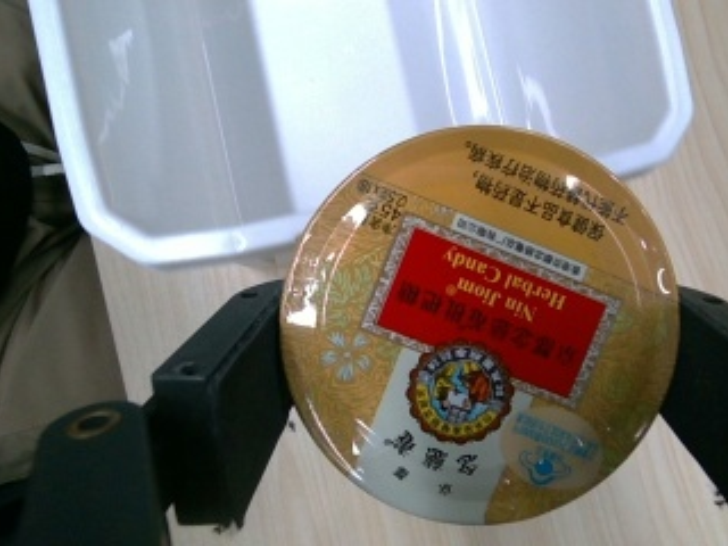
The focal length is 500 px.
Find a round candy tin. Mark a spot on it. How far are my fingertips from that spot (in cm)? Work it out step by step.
Where the fingertips would meet: at (461, 301), depth ~ 11.2 cm
Round candy tin: at (481, 296), depth ~ 8.3 cm
Forward = object depth - fingertip depth = 8.3 - 11.2 = -2.9 cm
Right of the fingertips ~ 0.1 cm
Down from the fingertips ~ -0.3 cm
Distance = sqrt(forward**2 + right**2 + down**2) = sqrt((-2.9)**2 + 0.1**2 + (-0.3)**2) = 2.9 cm
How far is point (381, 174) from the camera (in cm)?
8.2
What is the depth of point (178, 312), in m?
0.249
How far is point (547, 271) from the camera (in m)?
0.083
